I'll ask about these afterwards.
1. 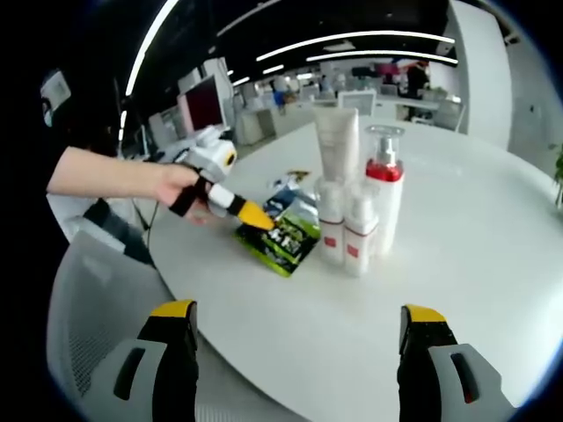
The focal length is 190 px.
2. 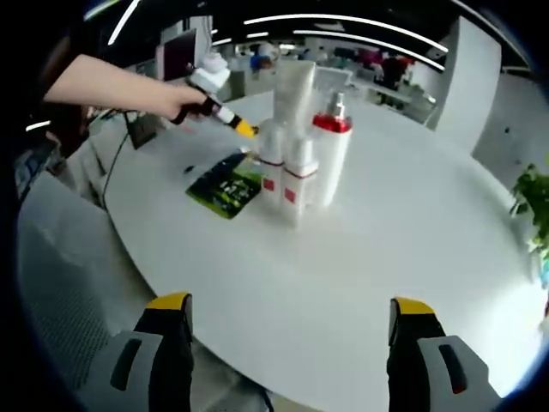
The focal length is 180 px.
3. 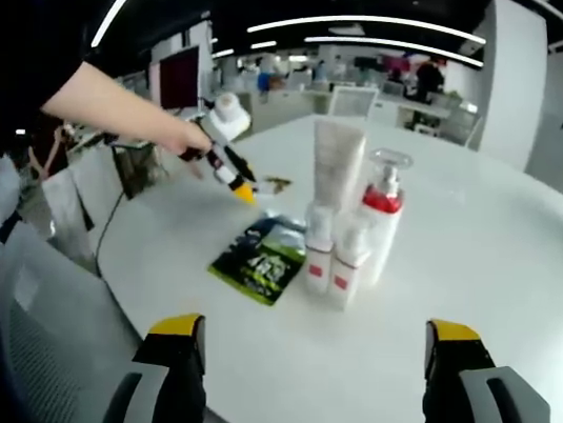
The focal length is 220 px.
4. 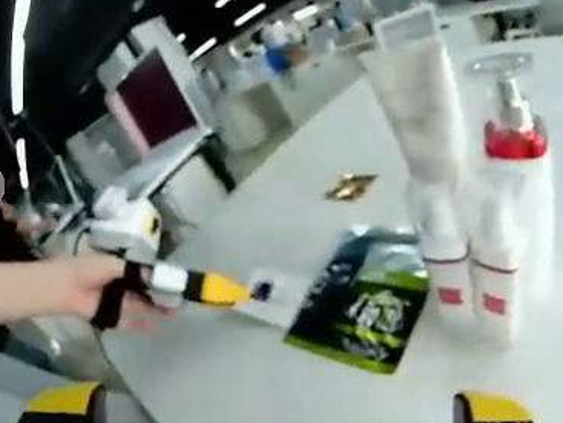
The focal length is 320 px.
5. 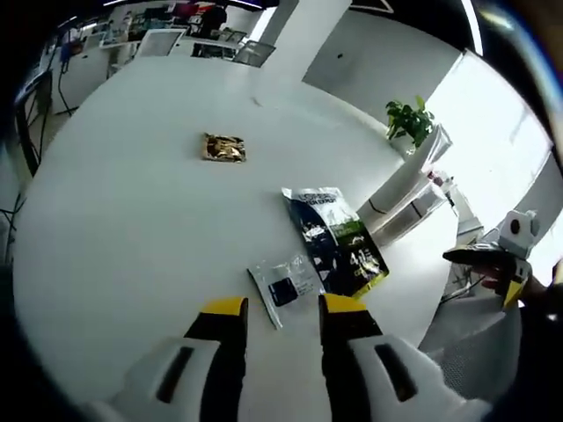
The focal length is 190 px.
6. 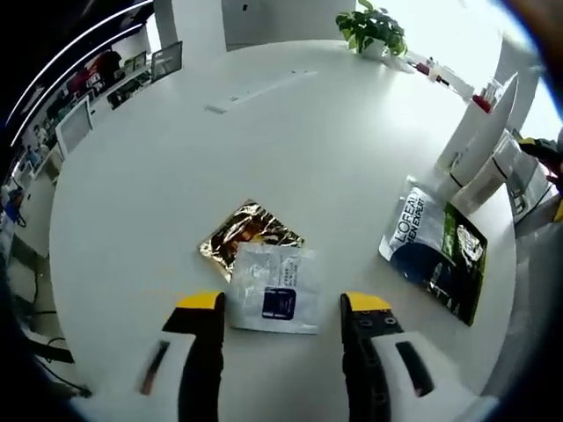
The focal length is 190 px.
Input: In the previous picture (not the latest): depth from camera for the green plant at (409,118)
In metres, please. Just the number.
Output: 0.735
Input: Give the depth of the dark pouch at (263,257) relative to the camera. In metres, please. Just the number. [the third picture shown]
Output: 0.305
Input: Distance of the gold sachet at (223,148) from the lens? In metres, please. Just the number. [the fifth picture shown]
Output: 0.232
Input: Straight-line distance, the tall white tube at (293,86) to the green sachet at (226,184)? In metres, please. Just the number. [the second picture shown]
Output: 0.180
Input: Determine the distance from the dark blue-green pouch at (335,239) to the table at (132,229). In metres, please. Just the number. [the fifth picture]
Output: 0.218
